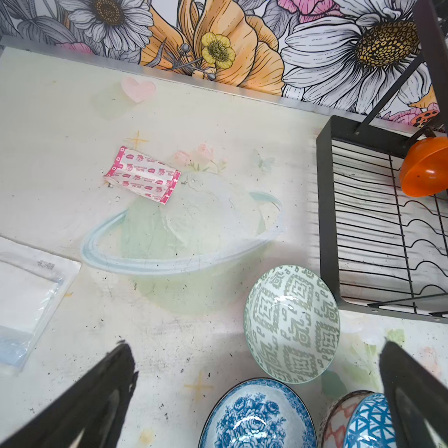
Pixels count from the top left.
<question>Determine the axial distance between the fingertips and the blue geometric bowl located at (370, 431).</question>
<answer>Around 65 mm forward.</answer>
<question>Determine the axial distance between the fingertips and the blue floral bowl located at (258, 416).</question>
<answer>Around 99 mm forward.</answer>
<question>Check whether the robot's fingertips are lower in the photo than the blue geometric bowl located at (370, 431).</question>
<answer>Nope.</answer>
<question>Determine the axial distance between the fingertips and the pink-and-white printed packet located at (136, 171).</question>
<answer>Around 288 mm forward.</answer>
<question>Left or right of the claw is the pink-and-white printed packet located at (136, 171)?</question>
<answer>Left.</answer>
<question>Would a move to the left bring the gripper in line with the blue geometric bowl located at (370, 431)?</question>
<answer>nope</answer>
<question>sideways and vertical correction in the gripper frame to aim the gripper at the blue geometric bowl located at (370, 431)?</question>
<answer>It's 109 mm right and 191 mm down.</answer>
